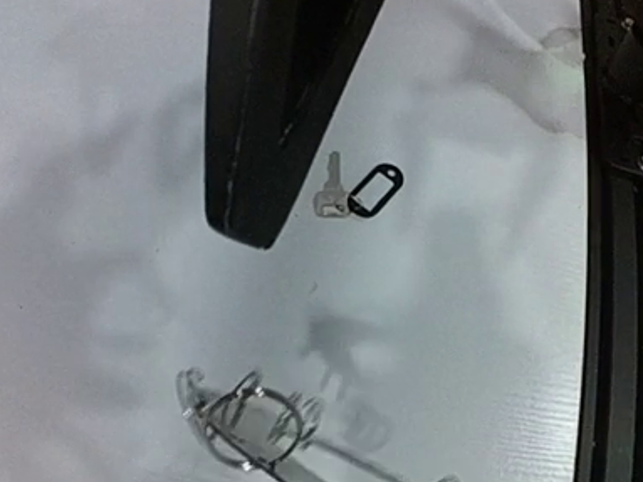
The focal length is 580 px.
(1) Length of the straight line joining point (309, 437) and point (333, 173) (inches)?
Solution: 6.9
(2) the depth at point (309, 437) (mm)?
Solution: 305
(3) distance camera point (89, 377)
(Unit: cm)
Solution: 31.6
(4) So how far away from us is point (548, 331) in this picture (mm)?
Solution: 339
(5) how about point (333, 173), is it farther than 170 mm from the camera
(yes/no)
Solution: Yes.
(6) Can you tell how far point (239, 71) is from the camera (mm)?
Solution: 69
